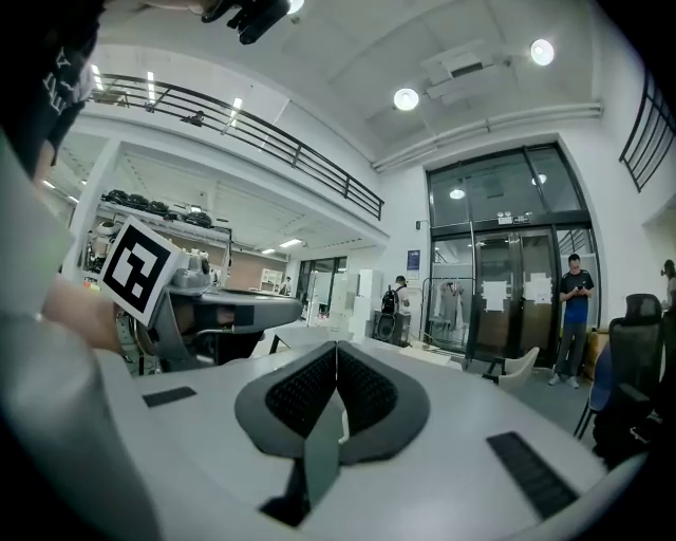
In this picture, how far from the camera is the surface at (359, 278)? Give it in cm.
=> 395.2
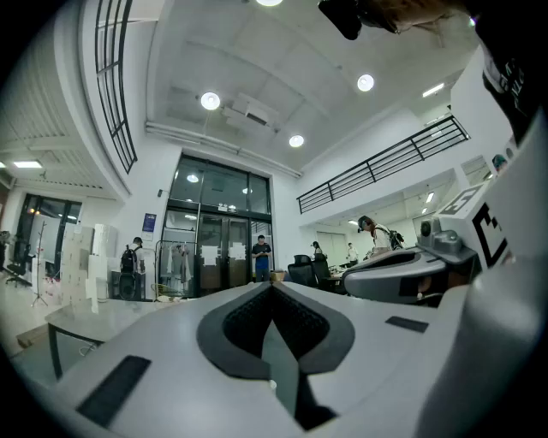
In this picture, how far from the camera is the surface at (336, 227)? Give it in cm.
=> 692.9
